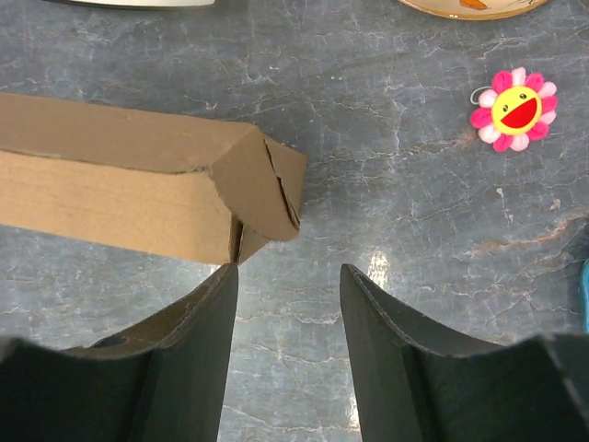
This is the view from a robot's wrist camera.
left or right for the box at x=175, y=186 Answer: left
What's the along-axis gap between the gripper tips and the box at x=175, y=186, in m? Leave out the unit. Answer: 0.033
